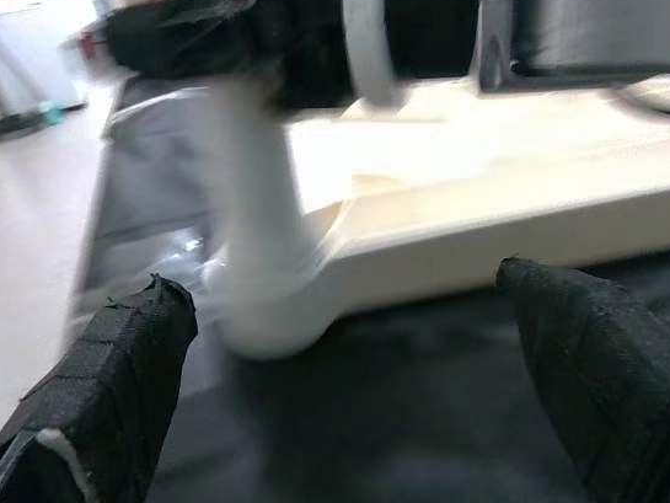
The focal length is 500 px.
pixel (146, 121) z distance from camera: 563 millimeters
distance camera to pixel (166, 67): 135 millimeters
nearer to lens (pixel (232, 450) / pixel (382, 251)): Pixel (232, 450)
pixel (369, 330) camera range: 240 millimeters
